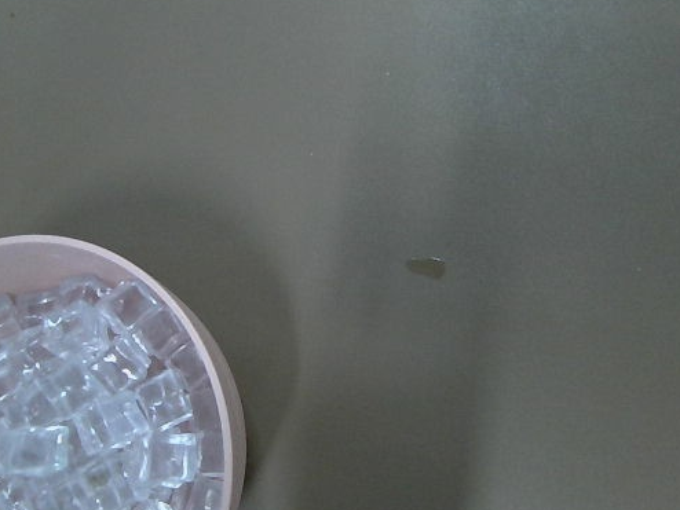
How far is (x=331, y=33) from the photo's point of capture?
1.266 ft

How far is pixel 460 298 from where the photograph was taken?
0.347 m

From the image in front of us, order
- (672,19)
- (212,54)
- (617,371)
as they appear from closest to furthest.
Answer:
(617,371) → (672,19) → (212,54)

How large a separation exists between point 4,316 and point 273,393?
5.84 inches

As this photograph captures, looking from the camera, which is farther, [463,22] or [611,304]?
[463,22]

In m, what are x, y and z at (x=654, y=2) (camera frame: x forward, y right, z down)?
(0.351, 0.174, -0.140)

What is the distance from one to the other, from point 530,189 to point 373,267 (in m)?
0.096

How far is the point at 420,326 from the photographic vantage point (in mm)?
349

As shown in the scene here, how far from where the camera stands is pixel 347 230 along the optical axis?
0.365 metres

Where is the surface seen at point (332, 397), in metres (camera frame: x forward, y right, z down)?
(0.353, -0.004, 0.080)

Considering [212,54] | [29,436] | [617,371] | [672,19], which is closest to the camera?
[29,436]

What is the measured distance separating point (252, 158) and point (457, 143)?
0.121m

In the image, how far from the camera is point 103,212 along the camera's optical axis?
15.67 inches

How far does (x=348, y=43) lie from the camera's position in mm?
382

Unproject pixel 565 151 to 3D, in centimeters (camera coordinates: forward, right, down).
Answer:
(34.8, 12.3, -5.7)

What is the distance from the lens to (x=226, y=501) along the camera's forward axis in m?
0.264

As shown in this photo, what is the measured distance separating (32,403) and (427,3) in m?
0.308

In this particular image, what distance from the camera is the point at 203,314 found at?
37.5 cm

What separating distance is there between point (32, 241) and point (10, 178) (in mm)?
147

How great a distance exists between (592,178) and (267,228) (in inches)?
7.23

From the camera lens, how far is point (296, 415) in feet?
1.165

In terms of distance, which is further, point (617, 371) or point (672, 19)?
point (672, 19)

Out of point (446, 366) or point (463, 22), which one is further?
point (463, 22)
